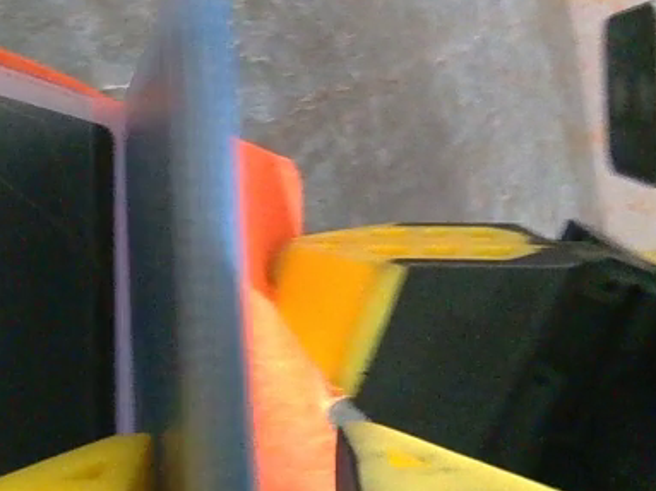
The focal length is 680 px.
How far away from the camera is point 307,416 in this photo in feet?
0.540

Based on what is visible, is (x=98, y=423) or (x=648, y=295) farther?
(x=648, y=295)

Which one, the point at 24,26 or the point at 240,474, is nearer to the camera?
the point at 240,474

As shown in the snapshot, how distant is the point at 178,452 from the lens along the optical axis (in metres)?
0.077

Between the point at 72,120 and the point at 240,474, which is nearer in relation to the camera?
the point at 240,474

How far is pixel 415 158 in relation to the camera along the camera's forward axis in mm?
279

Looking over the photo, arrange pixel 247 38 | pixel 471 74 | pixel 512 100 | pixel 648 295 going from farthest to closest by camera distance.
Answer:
pixel 512 100 → pixel 471 74 → pixel 247 38 → pixel 648 295

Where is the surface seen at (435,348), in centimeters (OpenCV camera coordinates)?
(2.3, 2.3, 15.5)

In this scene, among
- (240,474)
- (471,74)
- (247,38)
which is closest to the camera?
(240,474)

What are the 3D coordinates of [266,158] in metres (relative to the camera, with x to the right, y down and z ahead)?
(-0.017, -0.023, 0.179)

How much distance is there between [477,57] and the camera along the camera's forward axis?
37.0cm

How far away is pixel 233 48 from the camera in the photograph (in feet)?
0.598

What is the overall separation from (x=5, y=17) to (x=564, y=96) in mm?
511

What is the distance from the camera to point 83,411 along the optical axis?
0.116m

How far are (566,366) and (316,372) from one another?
57 millimetres

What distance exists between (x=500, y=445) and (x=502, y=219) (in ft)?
0.748

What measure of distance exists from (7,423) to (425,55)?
248 mm

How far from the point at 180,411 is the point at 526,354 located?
0.320ft

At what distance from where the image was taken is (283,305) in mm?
173

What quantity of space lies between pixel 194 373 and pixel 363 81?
19.0cm

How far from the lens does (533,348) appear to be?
0.154 meters

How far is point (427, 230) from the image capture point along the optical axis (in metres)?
0.192

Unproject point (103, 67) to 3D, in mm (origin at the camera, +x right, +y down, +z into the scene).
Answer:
(-48, -38, 138)
